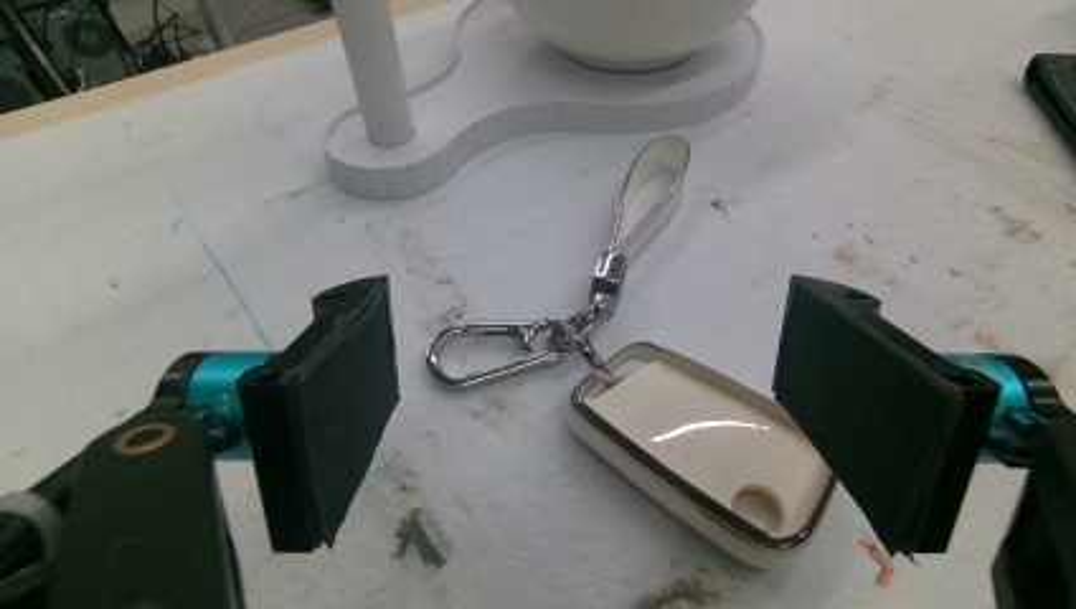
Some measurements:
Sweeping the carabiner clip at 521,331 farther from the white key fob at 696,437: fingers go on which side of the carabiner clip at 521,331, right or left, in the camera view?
right

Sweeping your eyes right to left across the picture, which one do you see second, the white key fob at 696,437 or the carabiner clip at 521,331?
the carabiner clip

